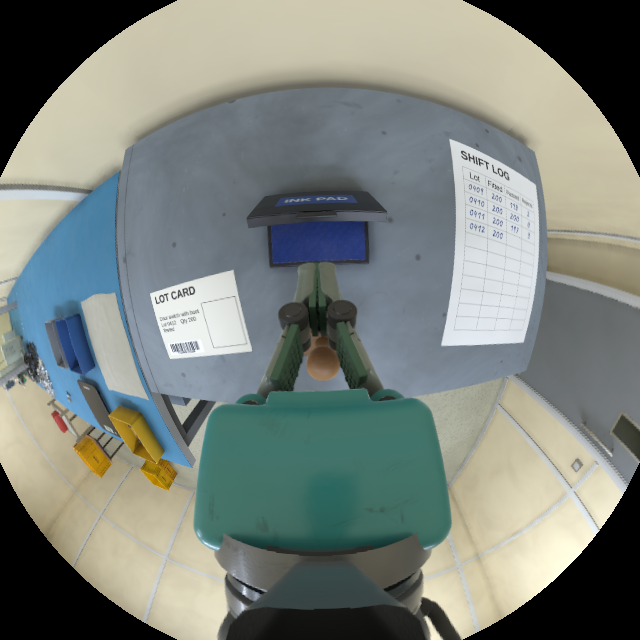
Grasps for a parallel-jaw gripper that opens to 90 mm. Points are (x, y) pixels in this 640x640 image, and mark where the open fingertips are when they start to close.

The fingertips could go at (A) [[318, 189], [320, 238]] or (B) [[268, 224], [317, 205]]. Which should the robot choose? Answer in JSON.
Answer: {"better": "A", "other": "too_narrow"}

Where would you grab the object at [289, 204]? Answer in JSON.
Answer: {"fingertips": [[315, 189], [317, 238]]}

